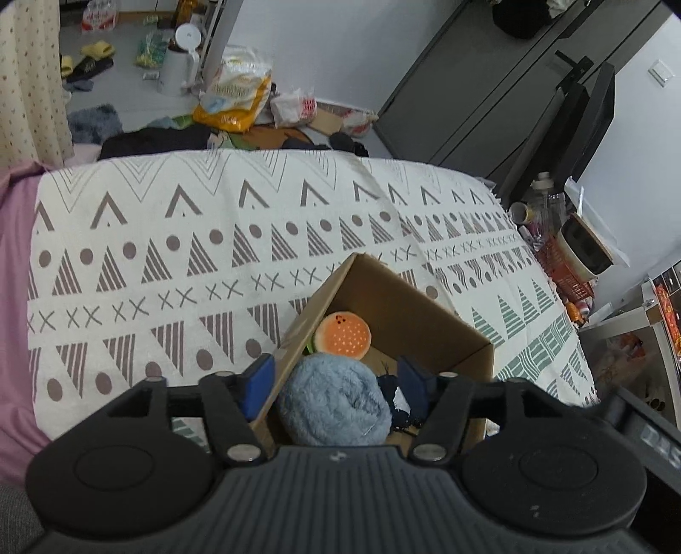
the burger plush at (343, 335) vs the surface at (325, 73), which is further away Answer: the surface at (325, 73)
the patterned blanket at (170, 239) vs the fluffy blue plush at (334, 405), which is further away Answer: the patterned blanket
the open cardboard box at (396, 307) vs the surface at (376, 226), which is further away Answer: the surface at (376, 226)
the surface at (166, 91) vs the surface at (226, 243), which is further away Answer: the surface at (166, 91)
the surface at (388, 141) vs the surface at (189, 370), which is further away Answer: the surface at (388, 141)
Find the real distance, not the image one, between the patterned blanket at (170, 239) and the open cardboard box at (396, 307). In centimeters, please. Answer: approx. 22.6 centimetres
